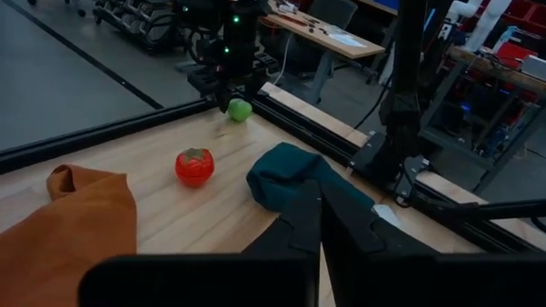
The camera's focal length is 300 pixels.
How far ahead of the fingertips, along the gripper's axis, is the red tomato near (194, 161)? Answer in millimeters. ~282 millimeters
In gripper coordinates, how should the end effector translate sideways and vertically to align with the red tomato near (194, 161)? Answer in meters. left: 0.147 meters, down: 0.104 meters
